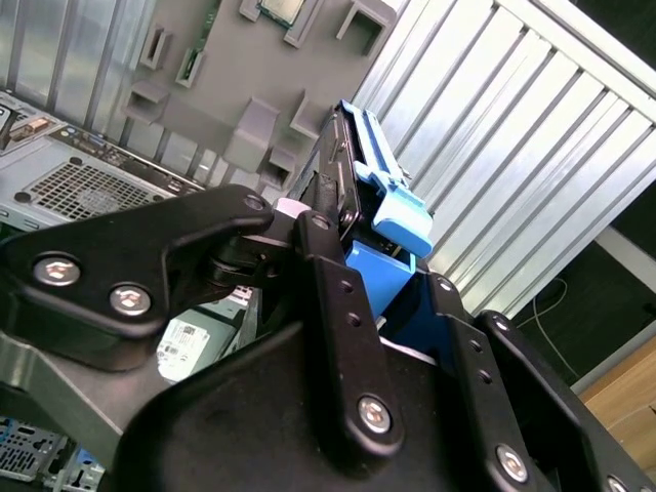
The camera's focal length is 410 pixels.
1. Is it point 607,352 or point 309,54 that's farther from the camera?
point 607,352
2. Is it point 177,67 or point 608,258 that's farther from the camera?
point 608,258
3. Is it point 391,73 or point 338,242 that's farther from the camera?
point 391,73
4. In the actual world, point 607,352 is how far from point 271,279 (cm)? Number only.
211.8
5. Give me the depth of point 271,279. [cm] Number only.
10.9
6. Work out how far point 177,67 is from point 338,242. [cm] Number only.
38.0
